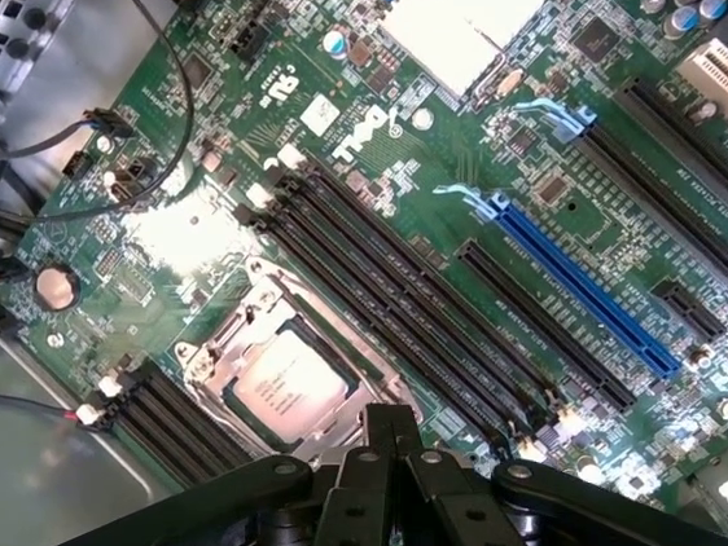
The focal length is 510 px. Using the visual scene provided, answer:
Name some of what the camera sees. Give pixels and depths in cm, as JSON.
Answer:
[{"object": "pale square heatsink", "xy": [460, 18], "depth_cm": 18.4}, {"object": "cpu", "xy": [288, 382], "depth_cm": 22.3}, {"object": "socket", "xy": [214, 355], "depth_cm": 23.3}]

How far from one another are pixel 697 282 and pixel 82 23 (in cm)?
28.9

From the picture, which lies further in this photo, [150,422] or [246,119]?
[150,422]

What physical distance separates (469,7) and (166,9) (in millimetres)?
134

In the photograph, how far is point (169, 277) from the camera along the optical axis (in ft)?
0.764

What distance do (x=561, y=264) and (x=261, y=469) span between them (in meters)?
0.138

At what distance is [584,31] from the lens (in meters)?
0.188

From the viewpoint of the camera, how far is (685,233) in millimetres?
184

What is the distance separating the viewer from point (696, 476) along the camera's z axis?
0.676 ft

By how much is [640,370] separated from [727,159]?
0.275 feet

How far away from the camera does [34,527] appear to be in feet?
0.640

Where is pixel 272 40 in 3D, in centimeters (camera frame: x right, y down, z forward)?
(-3.7, -9.5, 20.7)

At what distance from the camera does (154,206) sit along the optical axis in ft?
0.748

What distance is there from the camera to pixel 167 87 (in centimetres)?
21.8

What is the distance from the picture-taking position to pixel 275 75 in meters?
0.209

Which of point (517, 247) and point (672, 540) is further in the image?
point (517, 247)

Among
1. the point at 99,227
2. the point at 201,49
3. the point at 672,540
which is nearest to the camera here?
the point at 672,540

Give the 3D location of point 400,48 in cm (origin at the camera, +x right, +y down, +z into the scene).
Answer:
(1.4, -8.7, 19.9)
